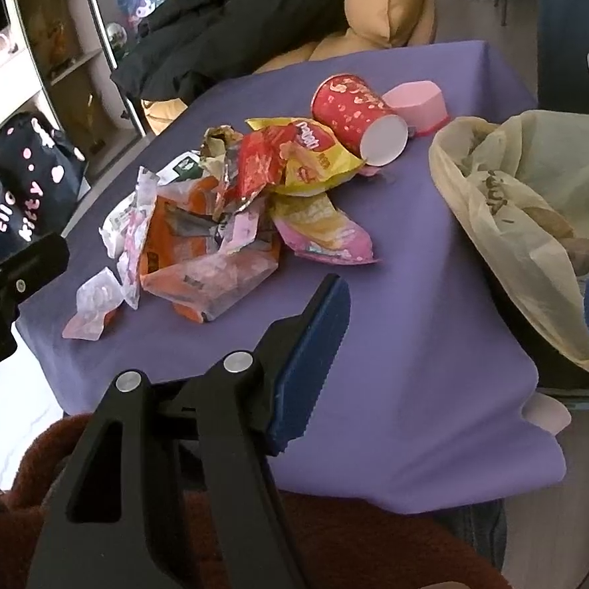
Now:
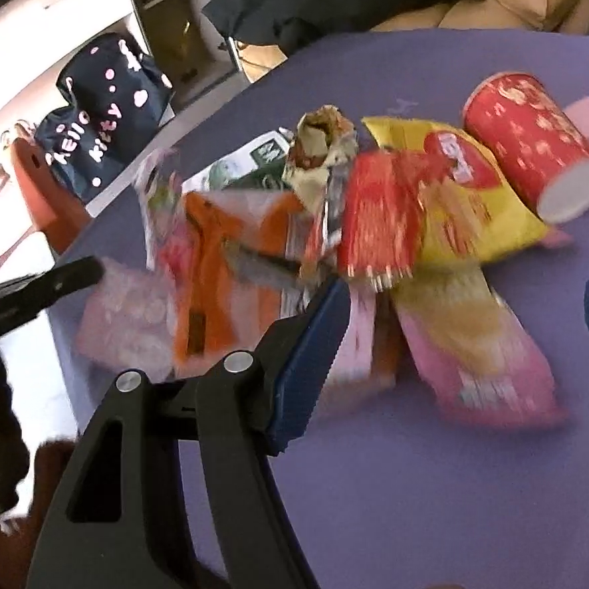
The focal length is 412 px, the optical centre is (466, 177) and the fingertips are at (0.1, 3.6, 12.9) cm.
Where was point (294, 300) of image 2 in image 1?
[212, 235]
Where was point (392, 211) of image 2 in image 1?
[263, 157]
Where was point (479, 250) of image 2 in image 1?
[321, 180]
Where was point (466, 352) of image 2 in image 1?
[320, 240]
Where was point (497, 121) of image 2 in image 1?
[330, 106]
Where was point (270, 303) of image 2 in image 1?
[198, 246]
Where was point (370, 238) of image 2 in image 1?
[252, 176]
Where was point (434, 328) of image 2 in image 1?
[298, 227]
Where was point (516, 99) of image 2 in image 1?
[340, 90]
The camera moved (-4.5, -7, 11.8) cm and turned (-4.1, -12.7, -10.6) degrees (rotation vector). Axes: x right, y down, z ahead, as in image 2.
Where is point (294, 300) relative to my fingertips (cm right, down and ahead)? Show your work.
Match in image 1: (212, 235)
Lens distortion: large, but it has little effect on this depth
Corrected for the turn = (212, 235) rotated by (4.1, 12.7, 10.6) degrees = (322, 166)
Disparity in y = 166 - 300 = -134 px
Pixels from centre = 166 - 177 = -11 px
Depth = (focal length · move down - pixels from centre · move ahead) / disparity = (412 · (-7) - (-11) · 11.8) / (-134) = (-2884 - (-129.8)) / (-134) = -2754.2 / (-134) = 20.6 cm
Right of the camera ≈ -9.4 cm
Down from the camera ≈ 6.7 cm
From the fingertips = (right, down, depth) - fingertips = (-9.4, 6.7, 20.6) - (0.1, 3.6, 12.9) = (-9.5, 3.1, 7.7) cm
Would closing now pinch that exact spot? no
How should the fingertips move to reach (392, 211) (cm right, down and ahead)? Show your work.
Match in image 1: (263, 157)
Lens distortion: large, but it has little effect on this depth
Corrected for the turn = (263, 157) rotated by (4.1, 12.7, 10.6) degrees = (374, 103)
Disparity in y = 103 - 211 = -108 px
Pixels from centre = 103 - 177 = -74 px
Depth = (focal length · move down - pixels from centre · move ahead) / disparity = (412 · (-7) - (-74) · 11.8) / (-108) = (-2884 - (-873.2)) / (-108) = -2010.8 / (-108) = 18.6 cm
Right of the camera = (x - centre x) · depth / focal length = (392 - 466) · 18.6 / 412 = -3.3 cm
Down from the camera = (y - centre y) · depth / focal length = (211 - 177) · 18.6 / 412 = 1.5 cm
From the fingertips = (right, down, depth) - fingertips = (-3.3, 1.5, 18.6) - (0.1, 3.6, 12.9) = (-3.4, -2.1, 5.7) cm
Would closing now pinch that exact spot? no
